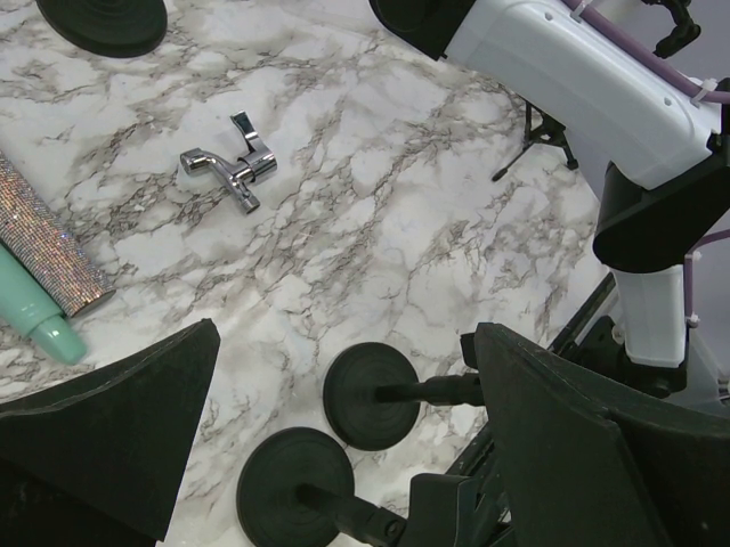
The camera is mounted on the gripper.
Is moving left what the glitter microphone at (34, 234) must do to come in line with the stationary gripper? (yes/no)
no
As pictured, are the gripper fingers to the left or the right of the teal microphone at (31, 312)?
right
